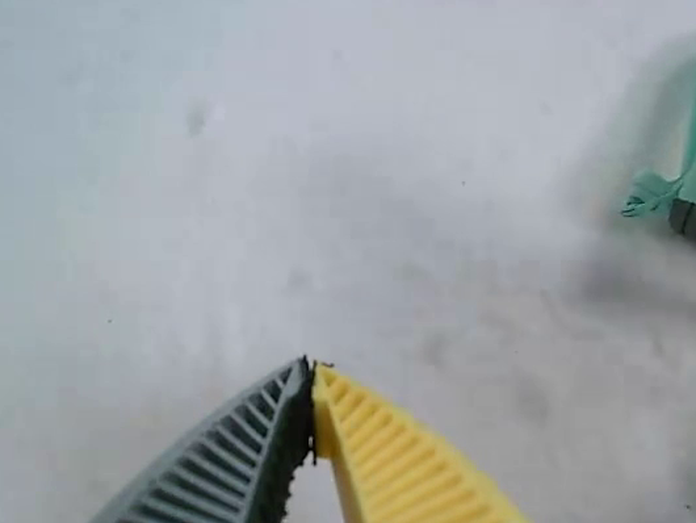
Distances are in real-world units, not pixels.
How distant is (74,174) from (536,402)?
0.237 meters

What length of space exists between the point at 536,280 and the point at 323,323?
0.078m

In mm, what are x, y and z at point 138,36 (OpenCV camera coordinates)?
(-122, -131, 353)

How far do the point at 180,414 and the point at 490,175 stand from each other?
0.497 feet

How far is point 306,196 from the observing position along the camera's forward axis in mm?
257

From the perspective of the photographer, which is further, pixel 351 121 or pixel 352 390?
pixel 351 121

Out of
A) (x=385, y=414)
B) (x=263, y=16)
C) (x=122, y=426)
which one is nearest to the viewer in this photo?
(x=385, y=414)

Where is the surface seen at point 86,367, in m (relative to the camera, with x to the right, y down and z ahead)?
(-0.100, 0.040, 0.225)

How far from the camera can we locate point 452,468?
0.099m

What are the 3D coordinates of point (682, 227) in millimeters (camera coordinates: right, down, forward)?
(116, -12, 207)

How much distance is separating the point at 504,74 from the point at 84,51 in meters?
0.242

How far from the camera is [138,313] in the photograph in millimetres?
236

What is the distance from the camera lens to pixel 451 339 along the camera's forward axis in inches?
8.03

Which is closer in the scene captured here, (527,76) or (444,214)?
(444,214)

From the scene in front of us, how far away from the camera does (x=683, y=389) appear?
180 mm

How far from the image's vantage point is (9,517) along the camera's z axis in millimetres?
196

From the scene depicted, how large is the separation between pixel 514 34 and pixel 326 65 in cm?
9.3

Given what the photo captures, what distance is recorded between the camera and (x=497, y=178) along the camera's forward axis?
243 millimetres

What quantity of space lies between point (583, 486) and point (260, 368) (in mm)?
111

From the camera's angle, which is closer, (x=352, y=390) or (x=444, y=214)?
(x=352, y=390)

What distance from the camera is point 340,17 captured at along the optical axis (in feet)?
1.071

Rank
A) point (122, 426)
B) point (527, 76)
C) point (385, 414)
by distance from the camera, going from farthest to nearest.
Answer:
1. point (527, 76)
2. point (122, 426)
3. point (385, 414)

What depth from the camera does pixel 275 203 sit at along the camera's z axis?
0.257 metres
